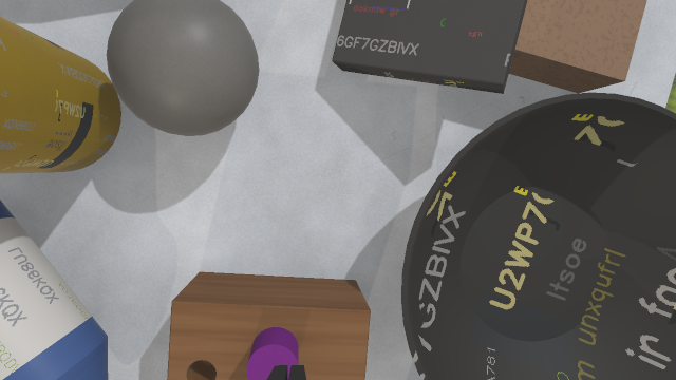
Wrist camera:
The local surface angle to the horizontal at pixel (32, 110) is 90°.
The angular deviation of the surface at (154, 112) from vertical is 37°.
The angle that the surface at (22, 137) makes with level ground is 90°.
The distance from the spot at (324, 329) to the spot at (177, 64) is 110 mm.
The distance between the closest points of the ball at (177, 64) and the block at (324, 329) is 63 mm.
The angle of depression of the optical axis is 84°.
